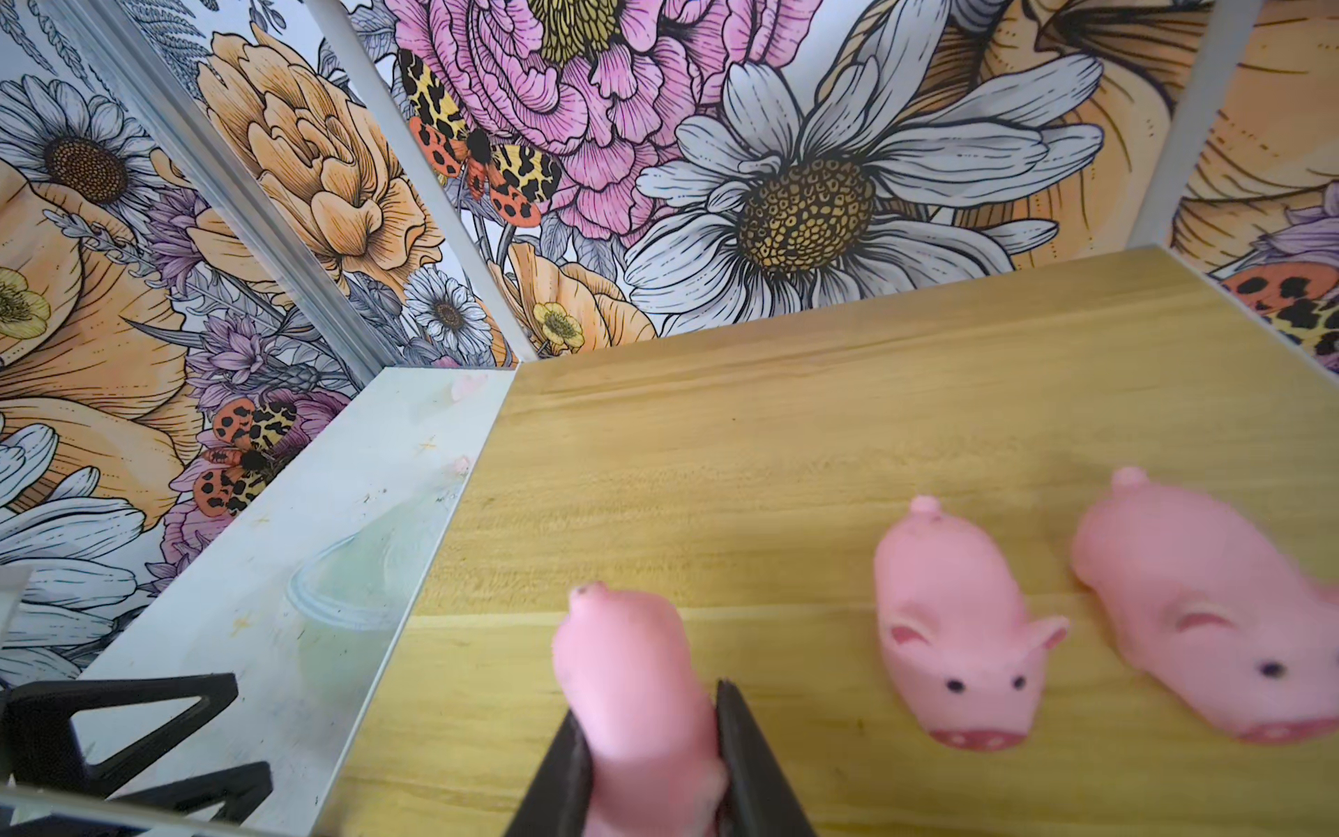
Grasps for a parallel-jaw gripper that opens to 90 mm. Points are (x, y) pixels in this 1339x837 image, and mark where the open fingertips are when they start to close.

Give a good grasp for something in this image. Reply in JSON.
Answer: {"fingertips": [[831, 658], [1050, 601]]}

